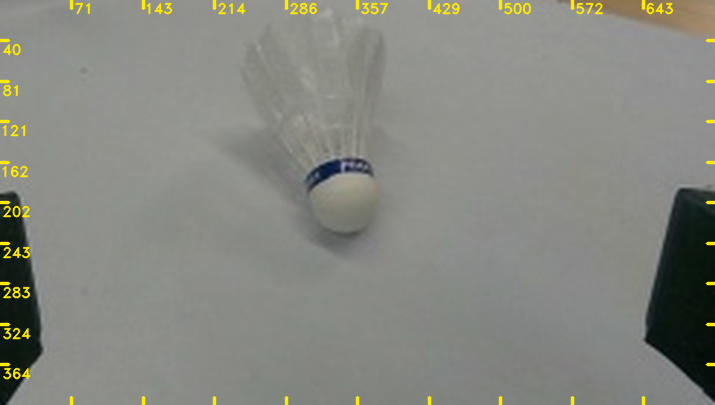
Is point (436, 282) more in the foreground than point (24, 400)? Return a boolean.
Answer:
False
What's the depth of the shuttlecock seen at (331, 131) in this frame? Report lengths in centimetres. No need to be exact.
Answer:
It's about 24 centimeters away.
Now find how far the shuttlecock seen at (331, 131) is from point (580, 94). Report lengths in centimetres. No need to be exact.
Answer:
About 15 centimeters apart.
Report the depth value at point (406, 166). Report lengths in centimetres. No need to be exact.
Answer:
Depth: 27 centimeters.
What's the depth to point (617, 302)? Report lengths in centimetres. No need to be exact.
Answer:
Its depth is about 23 centimeters.
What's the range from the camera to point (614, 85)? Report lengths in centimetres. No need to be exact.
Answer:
Maybe 33 centimeters.
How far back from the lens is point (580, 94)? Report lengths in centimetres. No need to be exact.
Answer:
32 centimeters, roughly.
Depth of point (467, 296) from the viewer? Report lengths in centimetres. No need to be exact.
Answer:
Point (467, 296) sits about 23 centimeters away.
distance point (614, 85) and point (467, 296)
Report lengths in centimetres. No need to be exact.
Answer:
About 16 centimeters apart.
